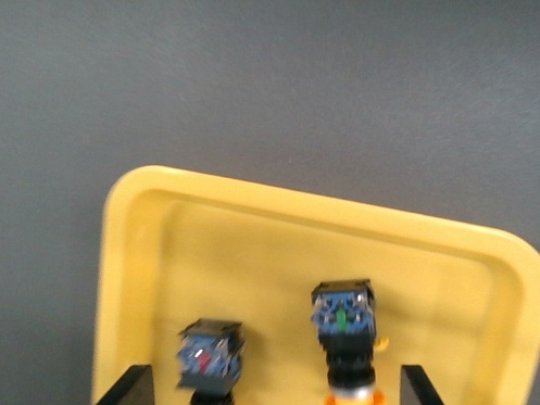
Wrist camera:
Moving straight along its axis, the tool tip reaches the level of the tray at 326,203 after 8 cm.
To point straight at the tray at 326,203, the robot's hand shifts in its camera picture up.
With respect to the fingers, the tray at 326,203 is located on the right.
